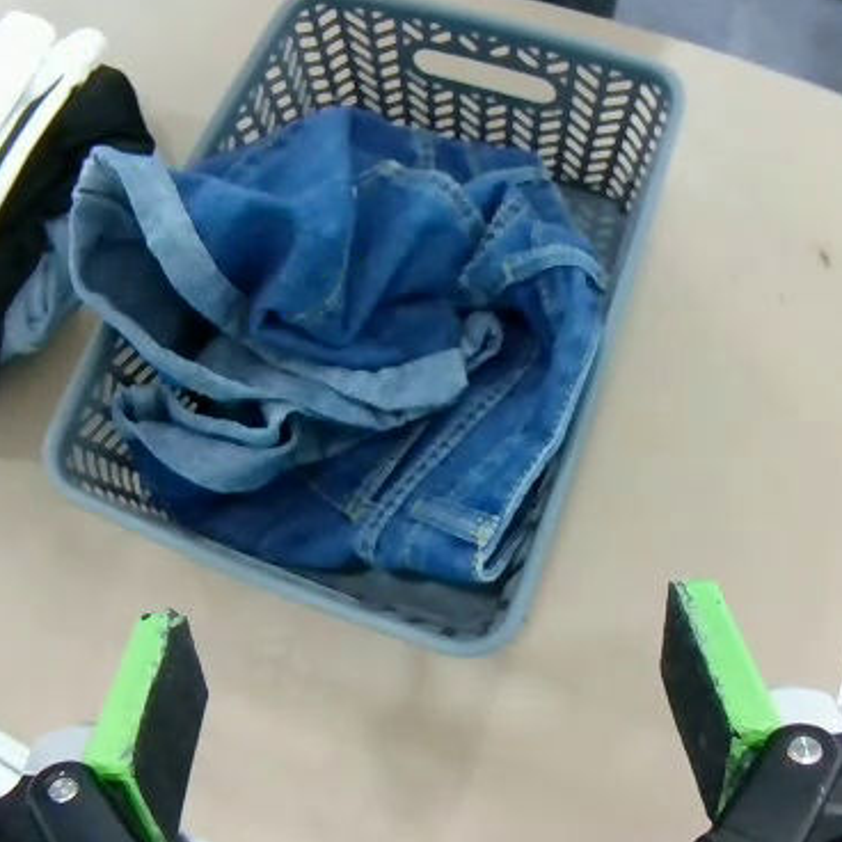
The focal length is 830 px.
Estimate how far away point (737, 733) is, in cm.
9.7
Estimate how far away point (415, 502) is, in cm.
35.9
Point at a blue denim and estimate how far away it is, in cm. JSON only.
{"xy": [303, 248], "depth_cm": 32.3}
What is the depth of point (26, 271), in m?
0.440
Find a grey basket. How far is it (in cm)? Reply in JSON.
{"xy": [598, 110], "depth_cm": 43.9}
